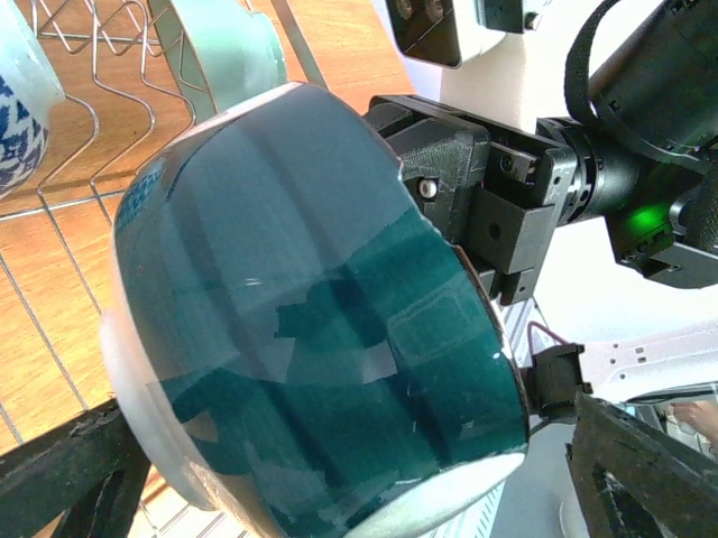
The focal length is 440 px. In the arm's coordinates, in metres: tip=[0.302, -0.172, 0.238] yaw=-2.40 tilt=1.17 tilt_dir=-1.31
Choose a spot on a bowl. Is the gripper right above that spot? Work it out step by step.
Bowl: at (222, 47)
Where the gripper would land: (358, 421)
Gap right in the picture: about -0.011 m
Gap up in the picture: about 0.212 m
Picture right, in the arm's axes = (cos(yaw), sin(yaw)) = (cos(-2.40), sin(-2.40)) = (-0.737, -0.675)
Picture up, in the arm's axes = (-sin(yaw), cos(yaw)) = (0.675, -0.737)
Move = gap right * picture right + gap up * picture up = -0.011 * (-0.737, -0.675) + 0.212 * (0.675, -0.737) = (0.151, -0.149) m
Goal = tip + move = (0.302, -0.172) + (0.151, -0.149) = (0.453, -0.321) m
Length of the move = sqrt(0.151^2 + (-0.149)^2) = 0.212 m
Lined up (within 0.02 m)? 0.212 >= 0.02, so no
